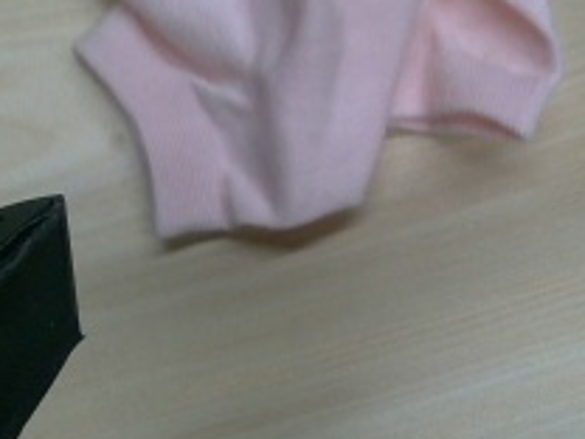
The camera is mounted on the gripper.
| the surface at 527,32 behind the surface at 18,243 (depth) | 3.7 inches |
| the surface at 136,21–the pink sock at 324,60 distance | 2.2 inches |
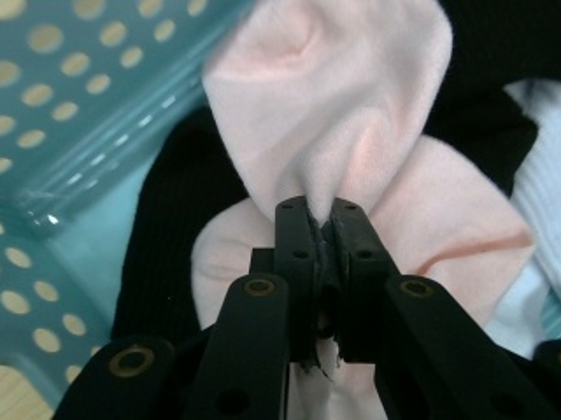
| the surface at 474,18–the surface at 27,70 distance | 5.6 inches |
